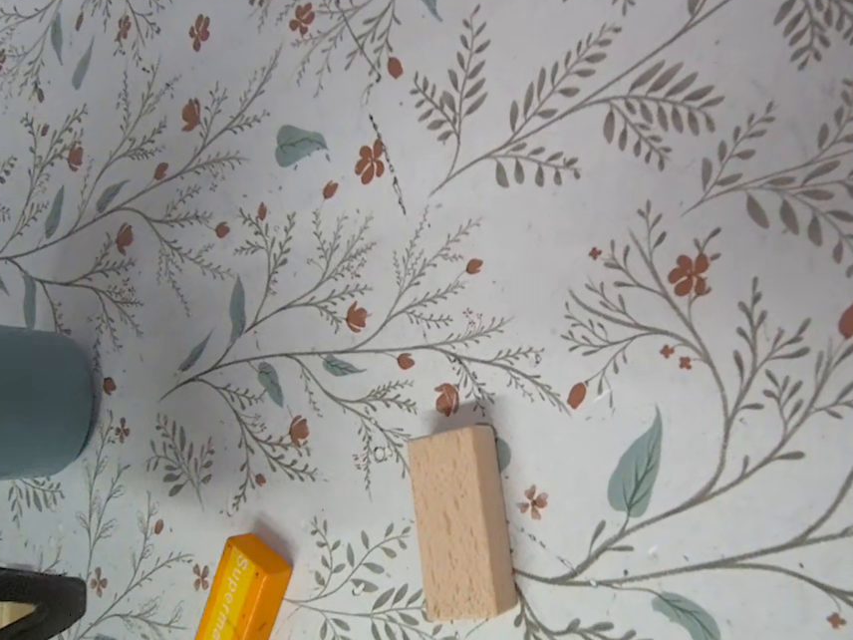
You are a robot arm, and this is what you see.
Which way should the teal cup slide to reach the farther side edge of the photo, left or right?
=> right
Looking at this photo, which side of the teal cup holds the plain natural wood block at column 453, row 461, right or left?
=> right
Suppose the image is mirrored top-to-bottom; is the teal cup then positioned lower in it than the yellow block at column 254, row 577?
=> yes
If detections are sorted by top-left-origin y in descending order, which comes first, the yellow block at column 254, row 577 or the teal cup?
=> the yellow block
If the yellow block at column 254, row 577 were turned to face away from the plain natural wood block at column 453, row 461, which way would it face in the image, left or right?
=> left
